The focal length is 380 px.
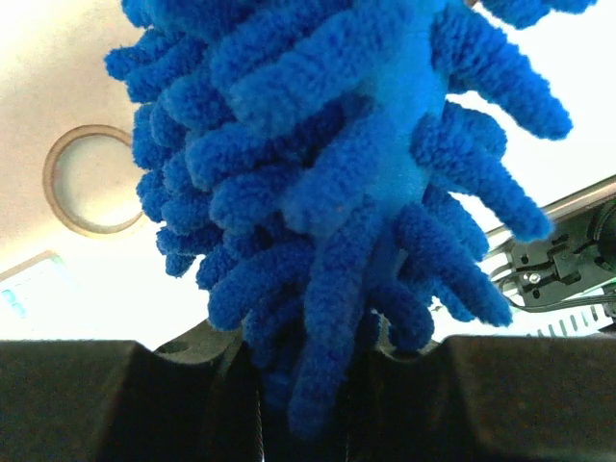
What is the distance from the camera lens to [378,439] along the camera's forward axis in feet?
0.22

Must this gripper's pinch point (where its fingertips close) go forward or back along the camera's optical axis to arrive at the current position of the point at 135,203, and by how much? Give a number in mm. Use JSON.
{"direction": "forward", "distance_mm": 164}

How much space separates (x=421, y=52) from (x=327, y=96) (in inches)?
0.80

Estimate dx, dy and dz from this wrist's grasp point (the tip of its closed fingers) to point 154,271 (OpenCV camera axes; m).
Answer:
(-0.131, 0.018, 0.176)

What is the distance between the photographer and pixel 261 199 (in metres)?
0.07

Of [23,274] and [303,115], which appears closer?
[303,115]

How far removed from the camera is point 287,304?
8.2cm

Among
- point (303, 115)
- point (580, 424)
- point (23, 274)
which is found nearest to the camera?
point (580, 424)

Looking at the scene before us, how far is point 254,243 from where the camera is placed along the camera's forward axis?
81mm

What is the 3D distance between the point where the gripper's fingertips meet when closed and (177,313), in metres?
0.22

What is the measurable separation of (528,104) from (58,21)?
0.35m

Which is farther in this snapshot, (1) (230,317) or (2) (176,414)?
(1) (230,317)

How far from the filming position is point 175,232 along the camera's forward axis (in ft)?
0.29

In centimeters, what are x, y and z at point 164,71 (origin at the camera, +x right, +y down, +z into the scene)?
(-3.2, -3.5, 8.2)

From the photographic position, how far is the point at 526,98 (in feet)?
0.23

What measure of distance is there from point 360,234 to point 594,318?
391 millimetres

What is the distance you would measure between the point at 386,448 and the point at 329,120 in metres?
0.06

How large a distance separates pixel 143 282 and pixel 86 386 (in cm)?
32.1

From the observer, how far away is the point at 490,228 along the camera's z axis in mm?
332

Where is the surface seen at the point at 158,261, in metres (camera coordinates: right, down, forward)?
(-0.129, 0.026, 0.323)

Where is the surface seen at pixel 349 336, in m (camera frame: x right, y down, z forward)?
(0.008, 0.021, 0.074)

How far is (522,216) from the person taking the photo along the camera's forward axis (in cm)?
7.5

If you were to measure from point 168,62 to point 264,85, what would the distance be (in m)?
0.03

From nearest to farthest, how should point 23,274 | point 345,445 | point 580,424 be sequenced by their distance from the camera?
point 580,424 → point 345,445 → point 23,274

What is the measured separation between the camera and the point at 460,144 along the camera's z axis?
0.07 metres

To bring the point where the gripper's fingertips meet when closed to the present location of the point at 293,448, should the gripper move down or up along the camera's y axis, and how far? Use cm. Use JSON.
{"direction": "down", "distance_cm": 3.4}

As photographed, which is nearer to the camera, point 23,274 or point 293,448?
point 293,448
